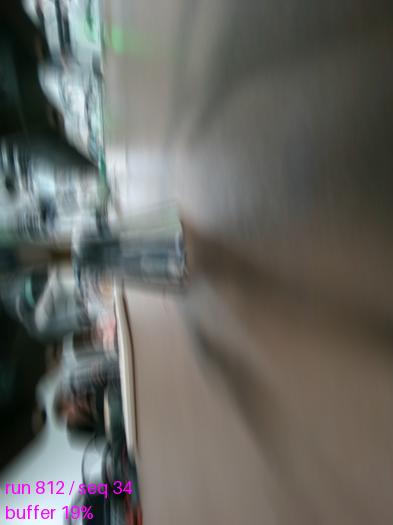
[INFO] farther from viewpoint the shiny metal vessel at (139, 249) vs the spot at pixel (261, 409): The shiny metal vessel at (139, 249).
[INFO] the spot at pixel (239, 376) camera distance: 90 mm.
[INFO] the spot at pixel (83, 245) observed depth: 140 mm.
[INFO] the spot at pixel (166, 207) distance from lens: 178 mm.
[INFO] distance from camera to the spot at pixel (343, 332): 49 mm.
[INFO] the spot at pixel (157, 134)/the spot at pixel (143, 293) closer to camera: The spot at pixel (157, 134).
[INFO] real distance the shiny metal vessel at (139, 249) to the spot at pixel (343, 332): 103 mm.
